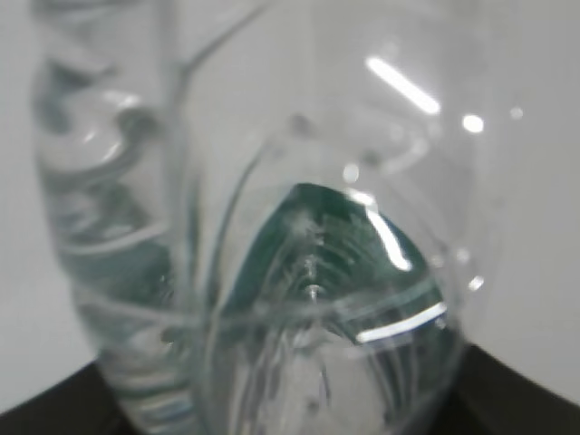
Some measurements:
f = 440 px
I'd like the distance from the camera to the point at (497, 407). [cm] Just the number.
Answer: 6.4
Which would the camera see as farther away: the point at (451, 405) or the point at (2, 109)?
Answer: point at (2, 109)
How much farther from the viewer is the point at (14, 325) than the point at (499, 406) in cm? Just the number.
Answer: 20.5
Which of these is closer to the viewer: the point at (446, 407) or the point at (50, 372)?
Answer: point at (446, 407)
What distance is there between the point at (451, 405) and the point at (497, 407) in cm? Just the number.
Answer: 0.7
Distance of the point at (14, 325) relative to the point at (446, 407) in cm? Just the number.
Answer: 27.9
